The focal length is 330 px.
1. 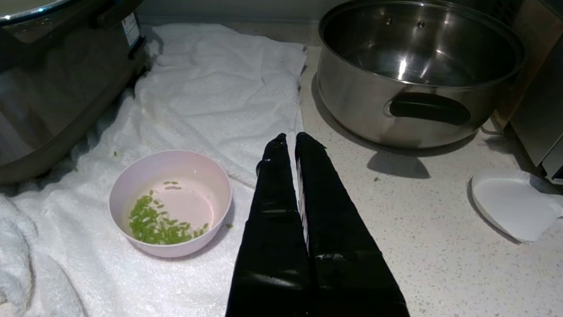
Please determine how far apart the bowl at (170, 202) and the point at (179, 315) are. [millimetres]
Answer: 114
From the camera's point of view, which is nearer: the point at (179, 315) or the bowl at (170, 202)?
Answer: point at (179, 315)
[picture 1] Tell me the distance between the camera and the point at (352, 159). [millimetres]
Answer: 393
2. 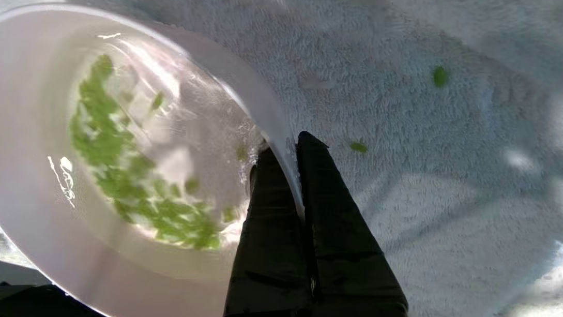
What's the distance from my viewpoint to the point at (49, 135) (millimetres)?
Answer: 156
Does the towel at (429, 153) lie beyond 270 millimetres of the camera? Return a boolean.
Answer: False
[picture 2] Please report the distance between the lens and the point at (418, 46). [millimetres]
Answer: 122
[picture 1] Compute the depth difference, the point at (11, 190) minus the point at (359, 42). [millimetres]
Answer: -111
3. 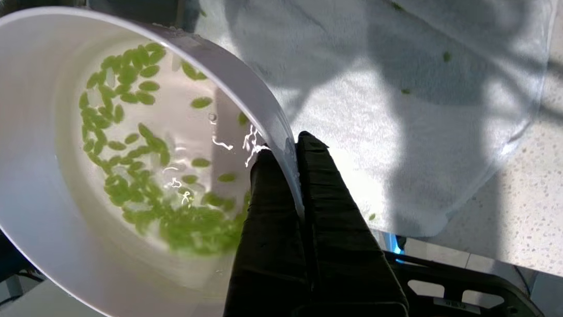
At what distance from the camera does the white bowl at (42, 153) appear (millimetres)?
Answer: 156
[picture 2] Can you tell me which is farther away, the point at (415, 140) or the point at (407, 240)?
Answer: point at (407, 240)
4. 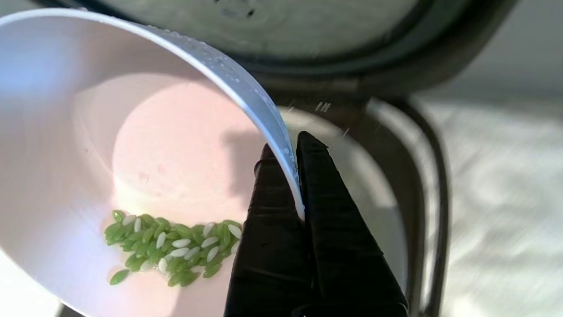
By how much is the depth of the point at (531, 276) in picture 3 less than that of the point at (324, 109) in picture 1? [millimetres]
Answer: 115
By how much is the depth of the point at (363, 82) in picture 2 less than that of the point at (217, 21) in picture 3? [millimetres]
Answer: 185
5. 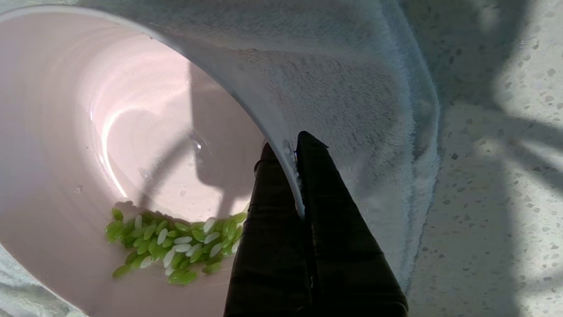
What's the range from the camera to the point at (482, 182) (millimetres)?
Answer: 162
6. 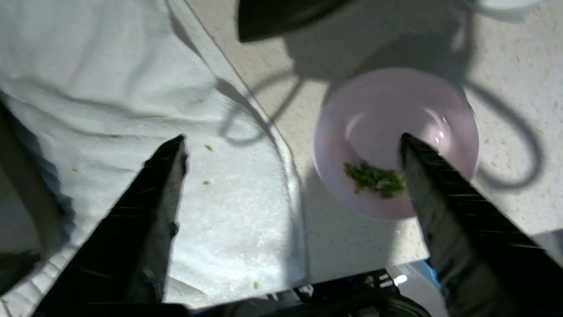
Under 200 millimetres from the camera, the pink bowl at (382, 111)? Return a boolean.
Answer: False
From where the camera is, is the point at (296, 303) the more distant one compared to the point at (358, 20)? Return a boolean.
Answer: True
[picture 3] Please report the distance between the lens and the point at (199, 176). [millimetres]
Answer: 155
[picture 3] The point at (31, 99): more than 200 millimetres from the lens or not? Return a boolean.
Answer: False
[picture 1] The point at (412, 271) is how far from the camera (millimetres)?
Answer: 317
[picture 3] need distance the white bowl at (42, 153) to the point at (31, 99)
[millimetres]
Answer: 29
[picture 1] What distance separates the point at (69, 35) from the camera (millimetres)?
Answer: 334
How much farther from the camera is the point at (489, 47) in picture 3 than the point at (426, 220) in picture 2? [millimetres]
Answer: 94
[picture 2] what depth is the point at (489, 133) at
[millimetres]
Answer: 131
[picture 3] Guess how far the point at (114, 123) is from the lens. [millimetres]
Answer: 154
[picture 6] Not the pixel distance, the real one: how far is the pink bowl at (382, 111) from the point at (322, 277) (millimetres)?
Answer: 192
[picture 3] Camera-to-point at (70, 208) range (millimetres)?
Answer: 168
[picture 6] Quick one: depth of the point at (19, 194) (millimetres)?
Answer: 363
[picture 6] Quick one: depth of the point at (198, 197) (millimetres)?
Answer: 376
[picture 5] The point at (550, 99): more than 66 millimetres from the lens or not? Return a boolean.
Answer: True
